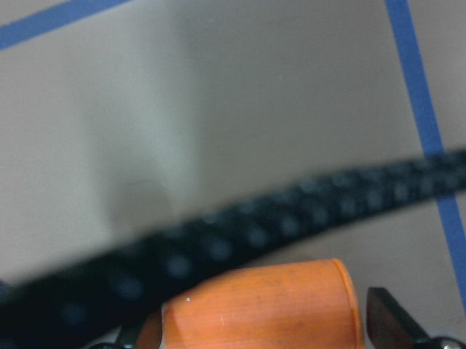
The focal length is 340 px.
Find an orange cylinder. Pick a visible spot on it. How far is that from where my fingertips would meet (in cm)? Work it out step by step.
Where the fingertips would meet: at (261, 296), depth ≈ 16.0 cm
Orange cylinder: at (293, 305), depth ≈ 13.8 cm
Forward = object depth - fingertip depth = 13.8 - 16.0 = -2.2 cm
Right of the fingertips ≈ 1.2 cm
Down from the fingertips ≈ -0.4 cm
Straight-line distance = √(forward² + right² + down²) = √((-2.2)² + 1.2² + (-0.4)²) = 2.5 cm
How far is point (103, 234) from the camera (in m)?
0.17
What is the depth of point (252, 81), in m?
0.16
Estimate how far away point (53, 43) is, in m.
0.16
